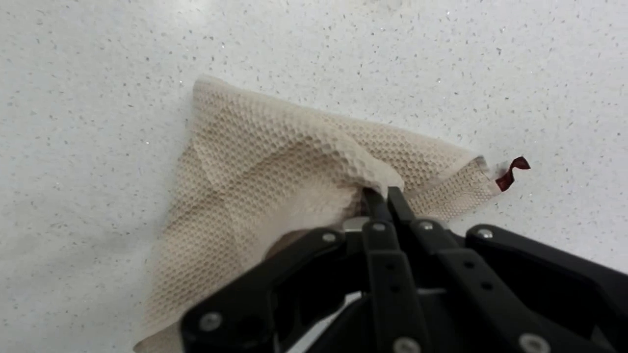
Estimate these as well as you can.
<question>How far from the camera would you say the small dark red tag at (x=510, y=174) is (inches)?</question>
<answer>12.3 inches</answer>
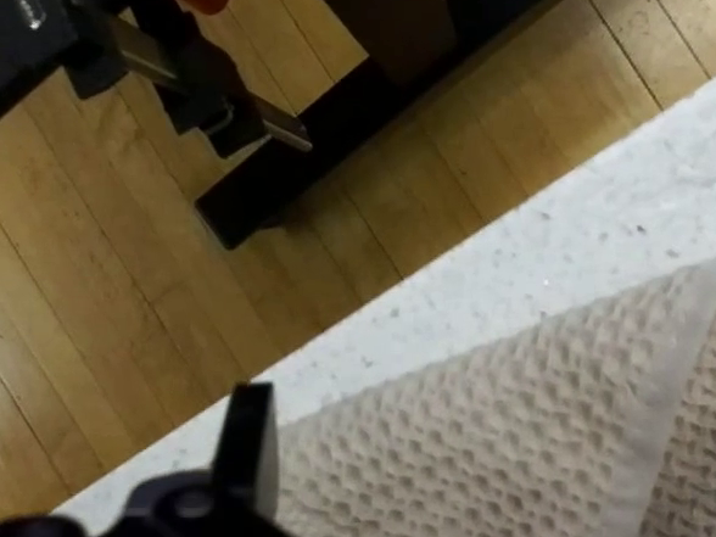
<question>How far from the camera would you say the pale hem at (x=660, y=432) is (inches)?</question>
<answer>6.6 inches</answer>
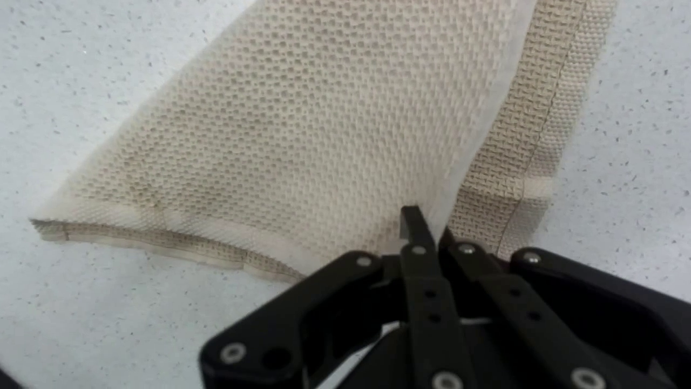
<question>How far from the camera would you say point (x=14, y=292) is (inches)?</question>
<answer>12.4 inches</answer>
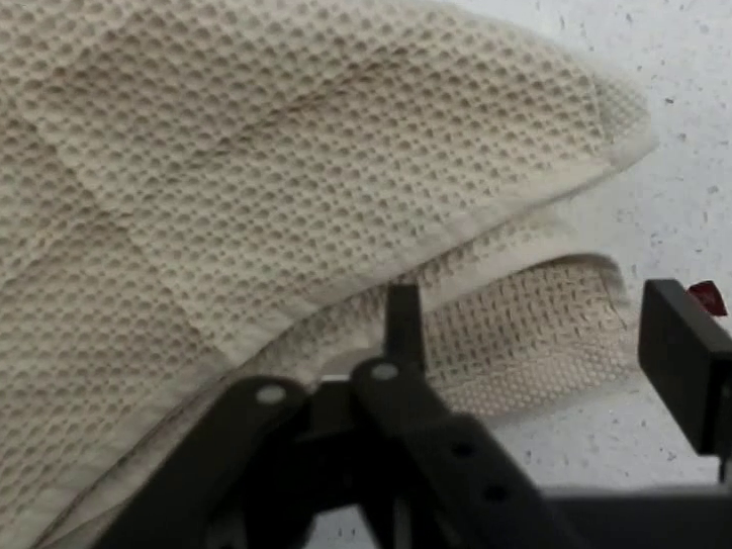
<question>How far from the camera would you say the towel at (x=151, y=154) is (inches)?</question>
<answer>8.2 inches</answer>
